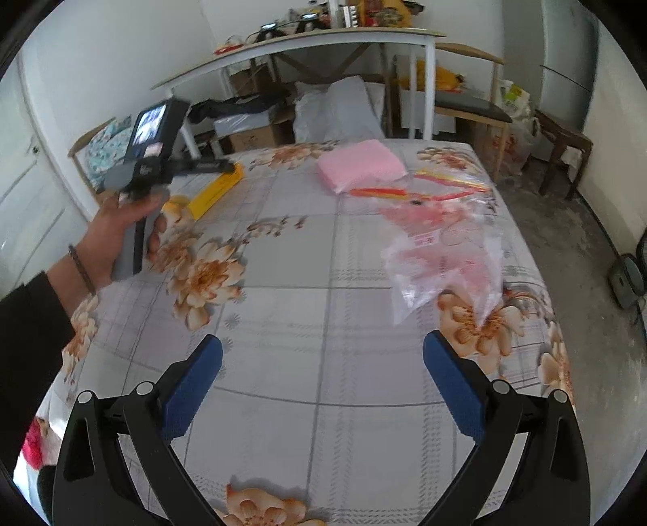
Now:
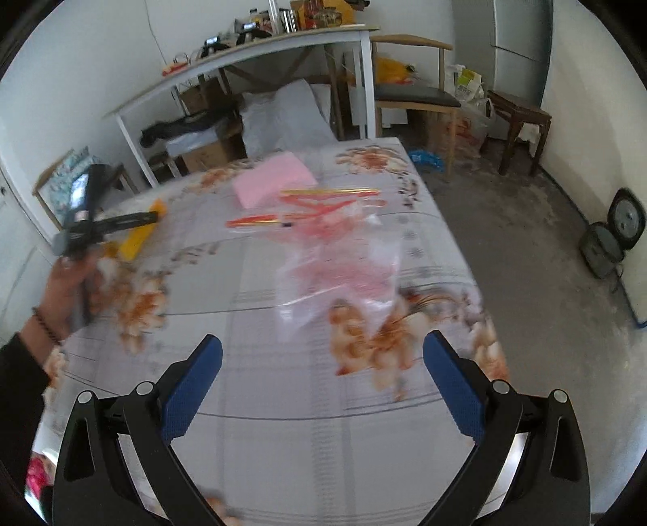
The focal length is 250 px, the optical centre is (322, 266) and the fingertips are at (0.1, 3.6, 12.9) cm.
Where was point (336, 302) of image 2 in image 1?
[445, 289]
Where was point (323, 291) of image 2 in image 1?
[437, 276]
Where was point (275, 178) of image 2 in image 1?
[366, 161]
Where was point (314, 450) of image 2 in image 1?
[422, 437]
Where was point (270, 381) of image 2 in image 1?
[378, 365]
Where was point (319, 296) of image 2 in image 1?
[434, 280]
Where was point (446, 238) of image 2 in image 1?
[524, 243]
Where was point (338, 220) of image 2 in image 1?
[453, 209]
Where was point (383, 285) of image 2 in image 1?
[494, 274]
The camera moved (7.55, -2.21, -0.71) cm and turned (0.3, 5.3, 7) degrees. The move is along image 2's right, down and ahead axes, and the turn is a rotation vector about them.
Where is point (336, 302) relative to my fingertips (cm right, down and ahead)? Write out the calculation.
In image 1: (445, 289)
Lens distortion: too large to triangulate
Estimated depth ≈ 21.7 cm
Right of the camera = (x - centre x) · depth / focal length = (336 - 322) · 21.7 / 250 = 1.2 cm
Down from the camera = (y - centre y) · depth / focal length = (302 - 266) · 21.7 / 250 = 3.1 cm
Offset = (right, down, depth) - fingertips = (1.2, 3.1, 21.7) - (0.1, 3.6, 12.9) = (1.1, -0.5, 8.8) cm
Would closing now pinch that exact spot? no
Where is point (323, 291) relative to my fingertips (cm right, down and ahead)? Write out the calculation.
In image 1: (437, 276)
Lens distortion: too large to triangulate
Estimated depth ≈ 17.9 cm
Right of the camera = (x - centre x) · depth / focal length = (323 - 322) · 17.9 / 250 = 0.1 cm
Down from the camera = (y - centre y) · depth / focal length = (291 - 266) · 17.9 / 250 = 1.8 cm
Offset = (right, down, depth) - fingertips = (0.1, 1.8, 17.9) - (0.1, 3.6, 12.9) = (0.0, -1.8, 5.0) cm
Would closing now pinch that exact spot? no
